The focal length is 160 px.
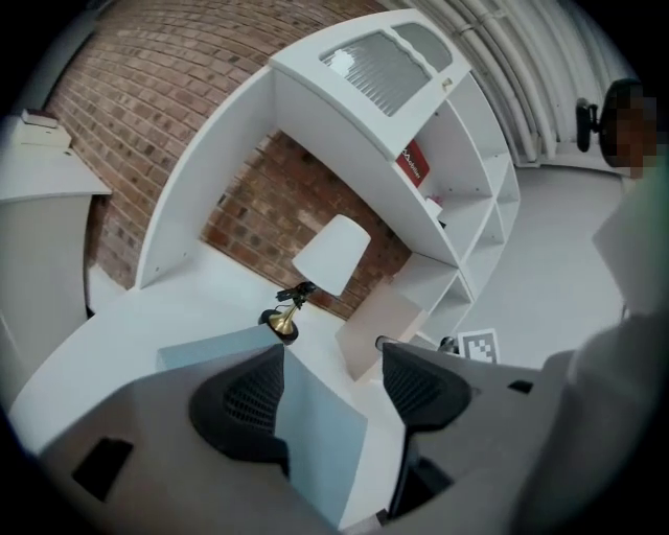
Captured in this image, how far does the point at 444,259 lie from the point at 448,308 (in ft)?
1.029

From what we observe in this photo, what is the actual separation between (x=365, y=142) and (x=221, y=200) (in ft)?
1.612

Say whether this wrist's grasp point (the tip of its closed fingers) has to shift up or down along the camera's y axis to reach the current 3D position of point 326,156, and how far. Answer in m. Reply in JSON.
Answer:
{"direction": "up", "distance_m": 0.373}

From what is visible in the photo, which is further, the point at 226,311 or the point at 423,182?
the point at 423,182

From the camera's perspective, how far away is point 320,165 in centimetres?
51.3

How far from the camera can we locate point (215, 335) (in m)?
0.287

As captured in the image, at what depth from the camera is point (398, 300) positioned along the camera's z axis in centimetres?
51.3

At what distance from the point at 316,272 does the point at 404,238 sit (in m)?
0.421

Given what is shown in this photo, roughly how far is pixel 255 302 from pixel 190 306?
0.721 ft

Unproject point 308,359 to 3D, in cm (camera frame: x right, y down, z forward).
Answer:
(-7.2, 27.8, 42.7)

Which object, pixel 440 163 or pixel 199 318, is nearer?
pixel 199 318

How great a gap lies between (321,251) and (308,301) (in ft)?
1.211

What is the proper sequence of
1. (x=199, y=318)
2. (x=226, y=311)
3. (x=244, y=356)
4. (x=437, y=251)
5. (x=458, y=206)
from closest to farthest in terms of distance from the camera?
(x=244, y=356)
(x=199, y=318)
(x=226, y=311)
(x=437, y=251)
(x=458, y=206)

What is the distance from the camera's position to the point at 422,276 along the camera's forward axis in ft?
1.810

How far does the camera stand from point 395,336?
0.447 meters

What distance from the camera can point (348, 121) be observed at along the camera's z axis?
8.97 inches

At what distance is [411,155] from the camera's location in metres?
0.442

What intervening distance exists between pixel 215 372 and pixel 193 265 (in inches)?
21.07

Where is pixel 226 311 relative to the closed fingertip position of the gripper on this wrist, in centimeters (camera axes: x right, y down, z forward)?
(-29.5, 6.9, 26.0)

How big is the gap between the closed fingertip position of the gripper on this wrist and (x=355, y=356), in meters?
0.492

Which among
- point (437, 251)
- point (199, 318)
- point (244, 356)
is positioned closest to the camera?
point (244, 356)

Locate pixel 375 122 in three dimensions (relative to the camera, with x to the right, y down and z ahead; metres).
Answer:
(0.077, -0.261, 0.223)

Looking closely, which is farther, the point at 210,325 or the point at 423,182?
the point at 423,182

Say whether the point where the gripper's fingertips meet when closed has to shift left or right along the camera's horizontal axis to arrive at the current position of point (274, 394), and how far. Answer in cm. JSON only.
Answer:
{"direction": "left", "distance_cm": 4.3}

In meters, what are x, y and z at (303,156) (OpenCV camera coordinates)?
(-0.103, -0.390, 0.487)

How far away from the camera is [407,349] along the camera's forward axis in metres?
0.077

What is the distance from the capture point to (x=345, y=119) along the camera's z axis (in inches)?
8.92
